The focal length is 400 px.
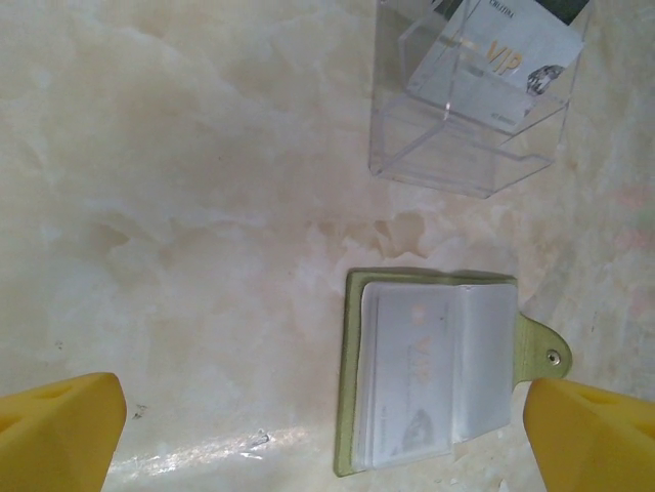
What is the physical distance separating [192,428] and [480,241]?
20.8 cm

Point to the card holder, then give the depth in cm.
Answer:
(430, 384), 22.6 cm

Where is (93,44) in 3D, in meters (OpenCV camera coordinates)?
(-0.080, -0.072, 0.140)

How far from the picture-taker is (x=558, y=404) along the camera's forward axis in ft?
0.268

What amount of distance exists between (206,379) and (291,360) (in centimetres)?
4.1

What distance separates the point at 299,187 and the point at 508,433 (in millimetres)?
247

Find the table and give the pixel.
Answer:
[184, 206]

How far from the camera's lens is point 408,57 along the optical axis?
208mm

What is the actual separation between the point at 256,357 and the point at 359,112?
0.433ft

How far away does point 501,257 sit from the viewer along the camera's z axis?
0.937 ft

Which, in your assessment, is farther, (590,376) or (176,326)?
(590,376)

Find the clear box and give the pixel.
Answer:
(465, 123)

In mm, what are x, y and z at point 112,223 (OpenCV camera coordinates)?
(-75, -9, 145)

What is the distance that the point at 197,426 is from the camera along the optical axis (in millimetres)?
164

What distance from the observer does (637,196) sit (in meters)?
0.431

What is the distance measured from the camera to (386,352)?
0.214m

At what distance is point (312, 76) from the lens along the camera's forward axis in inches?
7.56

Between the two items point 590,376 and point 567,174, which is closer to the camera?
point 567,174

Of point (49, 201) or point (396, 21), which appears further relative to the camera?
point (396, 21)

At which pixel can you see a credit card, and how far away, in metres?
(406, 380), 0.218 metres

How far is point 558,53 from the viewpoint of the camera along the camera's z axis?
0.216 meters
